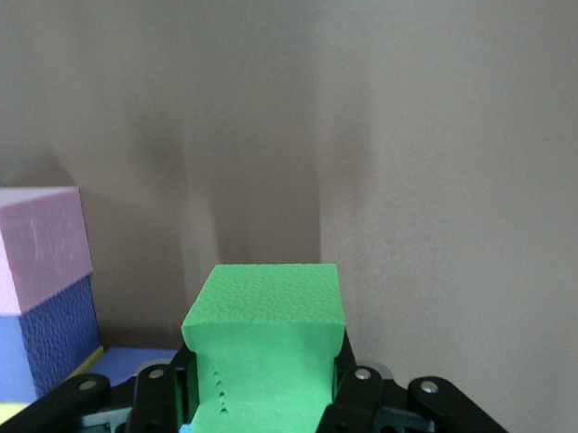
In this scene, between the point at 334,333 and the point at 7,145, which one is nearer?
the point at 334,333

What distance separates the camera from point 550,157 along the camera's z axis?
20.5cm

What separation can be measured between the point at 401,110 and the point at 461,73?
37 mm

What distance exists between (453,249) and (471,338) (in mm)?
64

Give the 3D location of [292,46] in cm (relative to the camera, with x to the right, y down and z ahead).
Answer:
(0.2, -9.7, 20.6)

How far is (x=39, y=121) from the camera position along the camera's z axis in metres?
0.232

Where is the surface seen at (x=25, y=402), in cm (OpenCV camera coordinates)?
(-15.5, 11.0, 21.2)

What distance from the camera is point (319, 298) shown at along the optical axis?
0.134 m

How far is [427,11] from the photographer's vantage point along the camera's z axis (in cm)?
19.5

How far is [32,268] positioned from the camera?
0.202m

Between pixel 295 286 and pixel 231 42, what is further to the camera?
pixel 231 42

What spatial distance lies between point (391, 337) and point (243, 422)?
142mm

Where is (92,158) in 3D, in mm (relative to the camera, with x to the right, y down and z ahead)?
(-127, -38, 234)

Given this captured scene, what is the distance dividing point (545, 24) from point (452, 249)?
13.2cm

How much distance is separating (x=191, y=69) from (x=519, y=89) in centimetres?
18.8

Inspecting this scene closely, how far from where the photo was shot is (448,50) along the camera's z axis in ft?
0.649

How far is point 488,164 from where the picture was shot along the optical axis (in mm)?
209

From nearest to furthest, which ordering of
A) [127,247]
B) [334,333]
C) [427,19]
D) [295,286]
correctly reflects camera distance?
[334,333] < [295,286] < [427,19] < [127,247]

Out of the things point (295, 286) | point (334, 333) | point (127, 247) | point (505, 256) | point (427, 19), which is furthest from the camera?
point (127, 247)

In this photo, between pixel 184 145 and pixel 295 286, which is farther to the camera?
pixel 184 145

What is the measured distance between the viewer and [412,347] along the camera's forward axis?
0.241 metres

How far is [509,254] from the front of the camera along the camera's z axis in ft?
0.721

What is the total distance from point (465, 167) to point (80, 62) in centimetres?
24.1
